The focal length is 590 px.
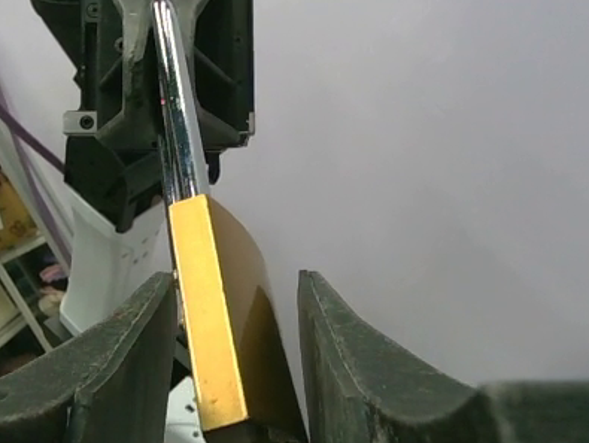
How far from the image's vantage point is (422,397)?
7.4 centimetres

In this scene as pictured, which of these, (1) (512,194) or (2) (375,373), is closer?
(2) (375,373)

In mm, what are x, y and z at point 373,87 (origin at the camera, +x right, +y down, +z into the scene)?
(87, -149, 652)

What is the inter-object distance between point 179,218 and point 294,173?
0.588m

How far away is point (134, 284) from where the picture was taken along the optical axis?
478mm

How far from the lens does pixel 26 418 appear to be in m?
0.060

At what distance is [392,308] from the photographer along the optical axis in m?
0.737

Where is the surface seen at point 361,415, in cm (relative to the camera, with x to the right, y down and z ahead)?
(0.7, 2.1, 6.5)

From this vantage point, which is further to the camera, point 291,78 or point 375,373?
point 291,78

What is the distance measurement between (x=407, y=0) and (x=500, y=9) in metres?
0.095

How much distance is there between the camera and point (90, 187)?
0.375 metres

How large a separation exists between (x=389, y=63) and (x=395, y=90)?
3.0 centimetres

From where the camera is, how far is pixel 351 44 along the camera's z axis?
64.0 cm

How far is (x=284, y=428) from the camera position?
0.106 metres

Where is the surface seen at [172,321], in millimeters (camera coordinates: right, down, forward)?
(-30, 24, 142)

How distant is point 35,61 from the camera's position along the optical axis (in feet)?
2.226

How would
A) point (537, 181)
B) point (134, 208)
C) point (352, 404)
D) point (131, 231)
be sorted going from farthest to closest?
point (537, 181), point (131, 231), point (134, 208), point (352, 404)

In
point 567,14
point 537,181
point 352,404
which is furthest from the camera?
point 537,181

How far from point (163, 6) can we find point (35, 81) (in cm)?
59.6

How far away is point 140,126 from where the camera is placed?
203mm

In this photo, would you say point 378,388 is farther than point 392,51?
No

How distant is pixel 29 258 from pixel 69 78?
2.033 meters

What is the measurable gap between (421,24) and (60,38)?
1.338 ft
